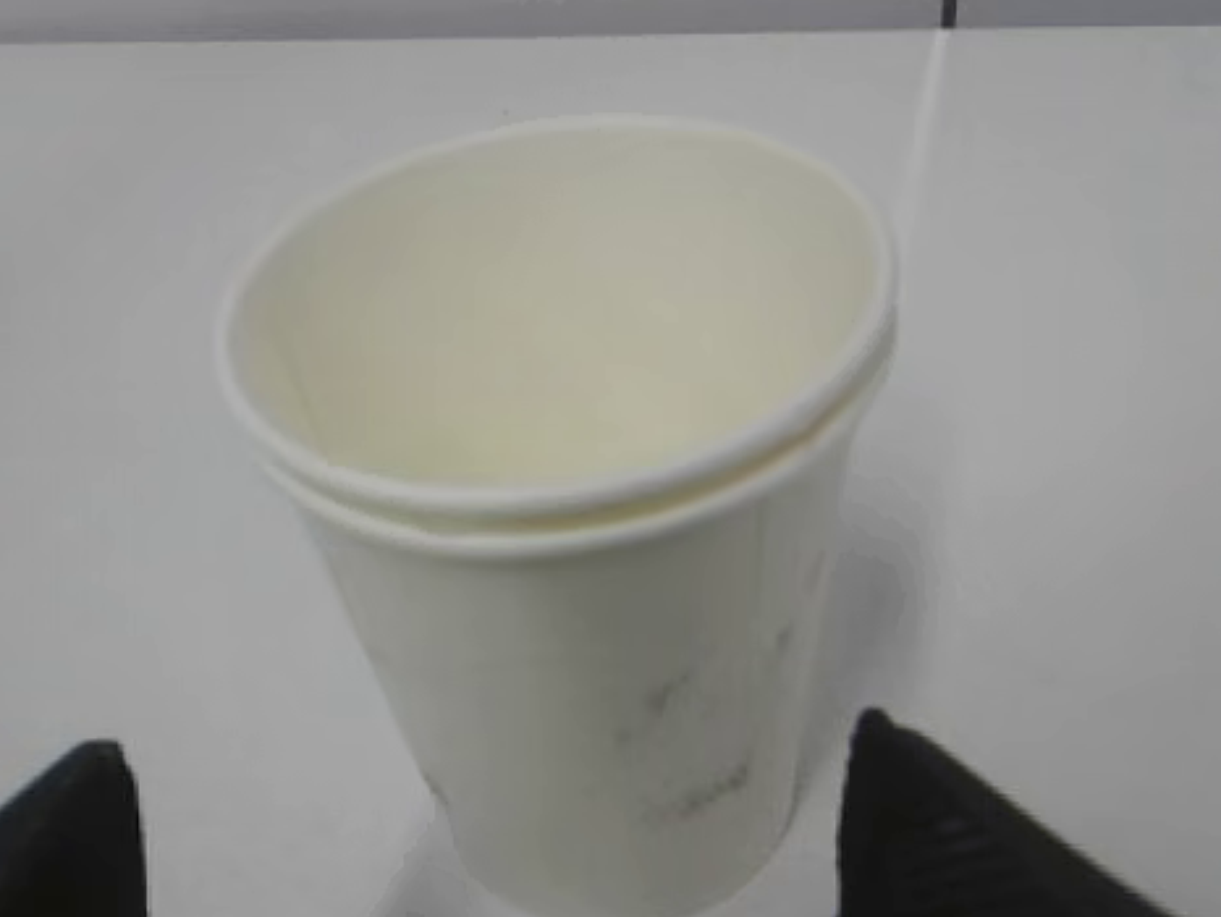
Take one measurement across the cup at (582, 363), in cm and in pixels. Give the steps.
Actual size ≈ 9.4 cm
Edges: (468, 140), (793, 777)
Size in the image = √((793 - 468)² + (777 - 140)²) = 715 px
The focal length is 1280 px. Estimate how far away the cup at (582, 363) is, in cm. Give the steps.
Depth = focal length · actual size / size in the image = 1280 · 9.4 / 715 = 16.8 cm
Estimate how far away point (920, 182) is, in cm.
31.1
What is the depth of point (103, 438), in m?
0.285
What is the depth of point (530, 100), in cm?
37.9
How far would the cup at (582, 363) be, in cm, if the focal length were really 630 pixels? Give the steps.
Depth = focal length · actual size / size in the image = 630 · 9.4 / 715 = 8.3 cm
